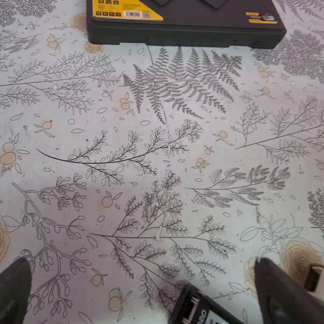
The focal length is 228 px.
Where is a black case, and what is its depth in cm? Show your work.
Pixel: (180, 10)
Edges: (85, 8), (278, 13)
Size in pixels = √((278 − 85)² + (13 − 8)²) = 193 px
True size ≈ 24.5 cm
Distance = focal length × true size ÷ size in pixels = 228 × 24.5 ÷ 193 = 28.9 cm
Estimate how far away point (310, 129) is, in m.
0.26
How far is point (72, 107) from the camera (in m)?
0.23
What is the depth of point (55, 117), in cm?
22.2
